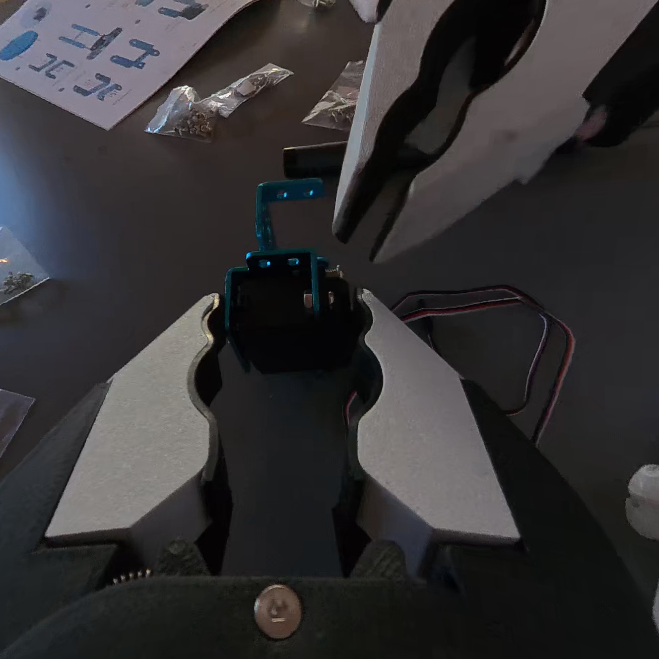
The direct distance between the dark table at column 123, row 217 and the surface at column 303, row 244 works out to 5 inches.
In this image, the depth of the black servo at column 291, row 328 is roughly 5 inches.
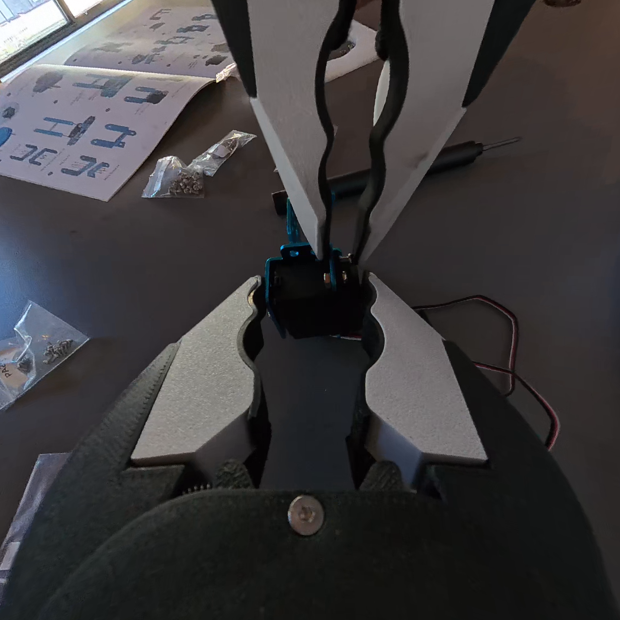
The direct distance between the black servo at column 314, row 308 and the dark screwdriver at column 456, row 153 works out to 7 inches.
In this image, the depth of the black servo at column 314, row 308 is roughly 6 inches.
